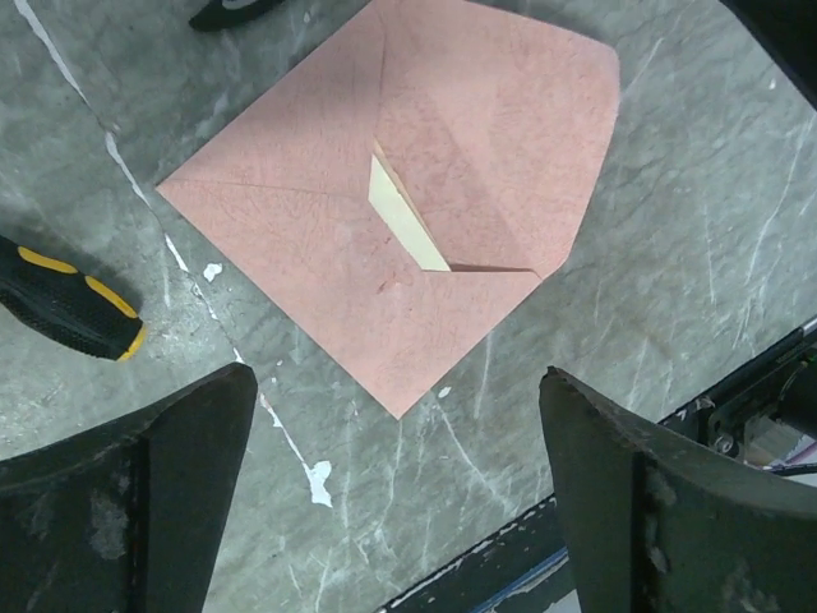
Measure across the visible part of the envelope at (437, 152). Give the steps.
Physical size ≈ 17.4 cm
Edge pixels: (277, 303), (566, 31)
Size in pixels = √((566 - 277)² + (303 - 31)²) = 397 px
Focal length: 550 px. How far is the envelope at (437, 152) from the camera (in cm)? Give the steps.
Distance from the camera = focal length × physical size / size in pixels = 550 × 17.4 / 397 = 24.1 cm
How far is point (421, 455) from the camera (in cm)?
32.2
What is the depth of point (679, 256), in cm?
35.0
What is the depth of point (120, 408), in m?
0.234
